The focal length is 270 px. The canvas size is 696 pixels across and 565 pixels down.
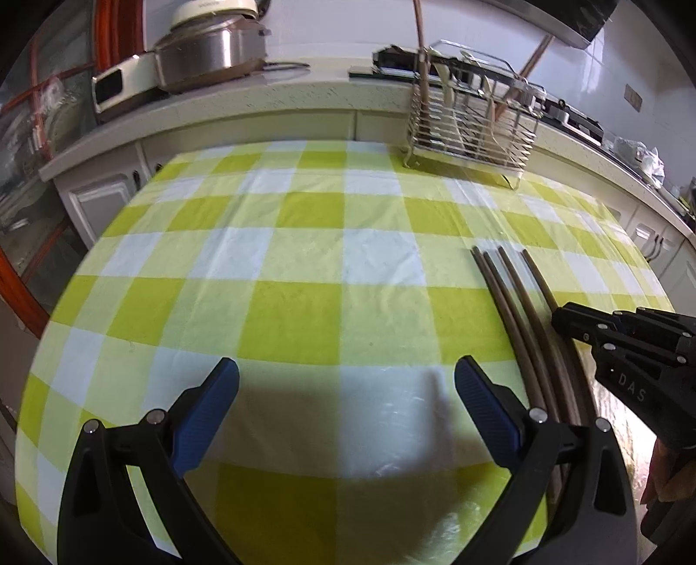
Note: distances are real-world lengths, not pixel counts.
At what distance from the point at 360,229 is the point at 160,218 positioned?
20.6 centimetres

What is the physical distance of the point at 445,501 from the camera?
88 mm

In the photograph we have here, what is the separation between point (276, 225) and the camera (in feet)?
0.697

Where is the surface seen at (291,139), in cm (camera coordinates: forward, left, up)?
(35.1, 8.2, 21.7)

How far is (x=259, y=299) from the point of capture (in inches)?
6.40

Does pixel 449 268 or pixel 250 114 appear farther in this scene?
pixel 250 114

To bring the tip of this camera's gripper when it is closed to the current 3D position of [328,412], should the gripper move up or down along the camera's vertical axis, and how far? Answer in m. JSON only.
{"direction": "down", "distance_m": 0.026}

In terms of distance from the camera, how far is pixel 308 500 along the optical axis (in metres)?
0.090

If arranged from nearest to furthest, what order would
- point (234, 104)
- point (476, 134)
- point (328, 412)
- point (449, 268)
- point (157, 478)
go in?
point (157, 478) → point (328, 412) → point (449, 268) → point (476, 134) → point (234, 104)

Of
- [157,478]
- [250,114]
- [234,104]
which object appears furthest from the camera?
[250,114]

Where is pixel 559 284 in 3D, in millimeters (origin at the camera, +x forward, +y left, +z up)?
(184, -189, 1)

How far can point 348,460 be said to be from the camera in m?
0.104

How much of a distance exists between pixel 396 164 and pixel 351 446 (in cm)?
30.5

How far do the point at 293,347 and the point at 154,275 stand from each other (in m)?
0.133

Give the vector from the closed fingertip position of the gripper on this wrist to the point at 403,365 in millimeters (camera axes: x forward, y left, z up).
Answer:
(7, -30, -8)

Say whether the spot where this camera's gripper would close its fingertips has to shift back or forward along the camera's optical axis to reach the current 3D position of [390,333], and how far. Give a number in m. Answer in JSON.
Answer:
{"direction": "forward", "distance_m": 0.020}

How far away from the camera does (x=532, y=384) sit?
0.124 meters

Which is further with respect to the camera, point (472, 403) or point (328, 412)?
point (328, 412)

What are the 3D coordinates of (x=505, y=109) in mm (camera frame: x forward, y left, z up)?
(253, -211, 235)

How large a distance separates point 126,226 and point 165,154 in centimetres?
22.1

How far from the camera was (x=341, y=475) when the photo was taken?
0.099m

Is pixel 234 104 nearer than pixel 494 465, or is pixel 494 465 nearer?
pixel 494 465

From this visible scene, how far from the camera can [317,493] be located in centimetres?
9.3

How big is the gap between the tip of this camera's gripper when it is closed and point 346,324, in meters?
0.026

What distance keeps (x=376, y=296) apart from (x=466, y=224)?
0.128 meters

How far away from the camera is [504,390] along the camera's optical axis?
0.264ft

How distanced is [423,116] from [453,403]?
0.957 ft
